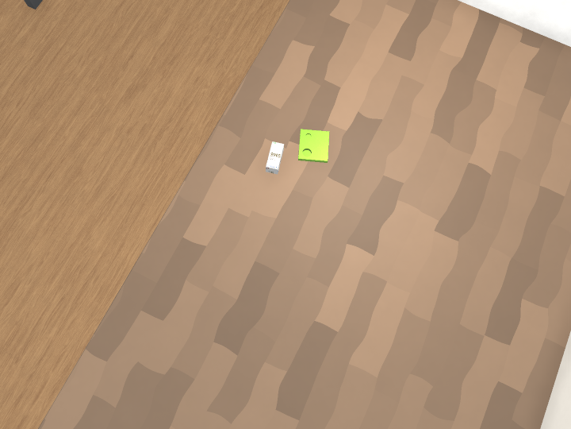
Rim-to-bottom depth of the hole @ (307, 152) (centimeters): 1
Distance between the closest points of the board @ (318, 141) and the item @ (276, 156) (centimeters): 3
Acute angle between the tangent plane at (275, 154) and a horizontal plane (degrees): 0
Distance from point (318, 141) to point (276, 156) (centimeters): 11
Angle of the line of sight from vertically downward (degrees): 18
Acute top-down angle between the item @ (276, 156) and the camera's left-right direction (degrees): 77
